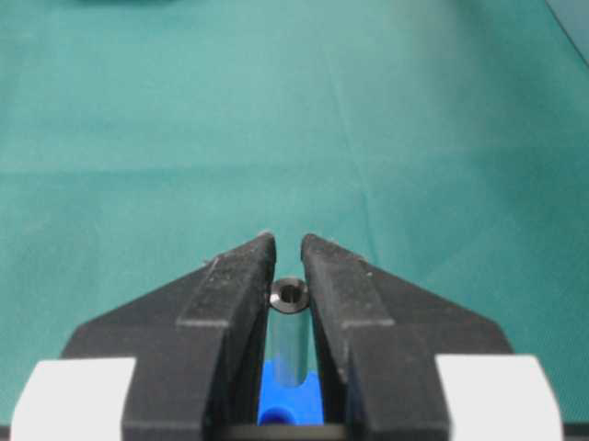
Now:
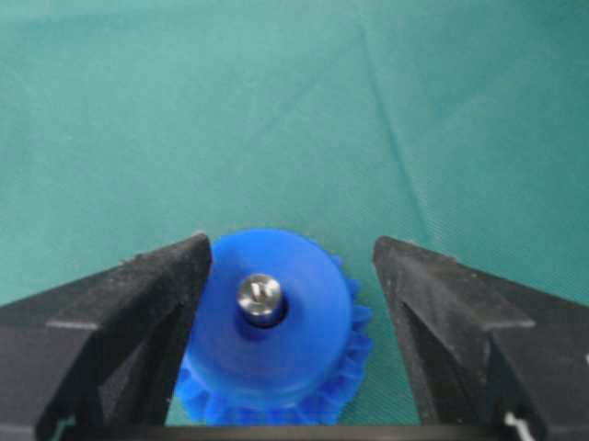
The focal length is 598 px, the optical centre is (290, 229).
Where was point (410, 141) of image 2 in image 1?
hidden
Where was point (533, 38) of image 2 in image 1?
[498, 212]
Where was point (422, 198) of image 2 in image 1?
hidden
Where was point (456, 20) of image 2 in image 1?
[438, 194]
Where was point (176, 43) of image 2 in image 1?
[215, 200]
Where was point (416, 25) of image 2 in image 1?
[406, 196]
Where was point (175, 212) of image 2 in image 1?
hidden
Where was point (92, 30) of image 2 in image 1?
[149, 185]
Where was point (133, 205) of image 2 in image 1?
hidden
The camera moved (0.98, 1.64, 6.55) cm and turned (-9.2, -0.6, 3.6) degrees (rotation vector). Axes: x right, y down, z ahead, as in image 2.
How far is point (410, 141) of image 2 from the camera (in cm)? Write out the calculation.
In image 1: hidden, so can't triangulate
Depth ~ 25.5 cm
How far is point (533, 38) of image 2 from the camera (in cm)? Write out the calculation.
In image 1: (498, 212)
Lens distortion: small
Corrected for the turn = (498, 212) rotated by (9.2, 0.6, -3.6) degrees = (505, 101)
Parallax in y = 101 - 38 = 63 px
Pixels from centre = 101 - 229 = -128 px
Depth = (focal length * move down - pixels from centre * move ahead) / parallax = (598 * 1.64 - (-128) * 6.55) / 63 = (980.72 - (-838.4)) / 63 = 1819.12 / 63 = 28.9 cm
